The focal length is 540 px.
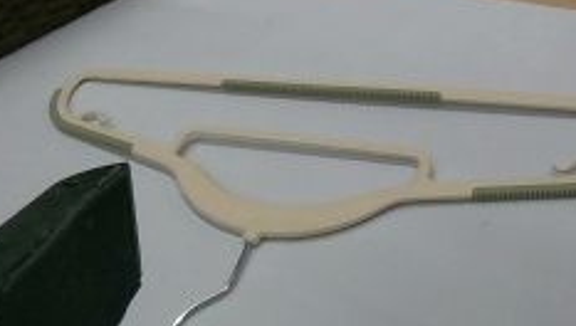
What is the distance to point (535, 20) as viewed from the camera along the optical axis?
369 mm

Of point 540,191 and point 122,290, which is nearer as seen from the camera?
point 122,290

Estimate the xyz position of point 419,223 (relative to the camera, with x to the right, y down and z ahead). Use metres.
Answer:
(0.063, 0.029, 0.255)

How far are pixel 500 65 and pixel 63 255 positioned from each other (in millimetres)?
322

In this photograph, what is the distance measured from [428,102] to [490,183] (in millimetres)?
79

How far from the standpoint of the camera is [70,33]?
0.491 m

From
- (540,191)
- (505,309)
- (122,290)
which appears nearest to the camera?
(122,290)

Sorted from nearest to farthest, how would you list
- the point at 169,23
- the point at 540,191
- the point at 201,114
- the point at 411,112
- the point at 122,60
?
the point at 540,191, the point at 411,112, the point at 201,114, the point at 122,60, the point at 169,23

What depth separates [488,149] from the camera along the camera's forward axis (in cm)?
28.3

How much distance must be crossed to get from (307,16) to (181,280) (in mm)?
261

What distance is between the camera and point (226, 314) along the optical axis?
0.239 metres

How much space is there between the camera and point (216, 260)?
10.36 inches

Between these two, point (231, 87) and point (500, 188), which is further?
point (231, 87)

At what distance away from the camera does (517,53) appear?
0.344 m

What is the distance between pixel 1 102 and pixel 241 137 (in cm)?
20.8

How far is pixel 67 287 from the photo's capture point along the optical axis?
7.6 cm

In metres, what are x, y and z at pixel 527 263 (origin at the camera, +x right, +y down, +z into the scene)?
(0.104, 0.043, 0.227)

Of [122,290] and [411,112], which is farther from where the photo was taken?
[411,112]

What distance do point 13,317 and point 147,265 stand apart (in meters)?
0.210

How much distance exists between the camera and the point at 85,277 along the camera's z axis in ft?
0.263

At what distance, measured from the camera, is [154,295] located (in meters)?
0.255

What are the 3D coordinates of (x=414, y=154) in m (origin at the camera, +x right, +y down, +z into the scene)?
(0.069, -0.005, 0.287)
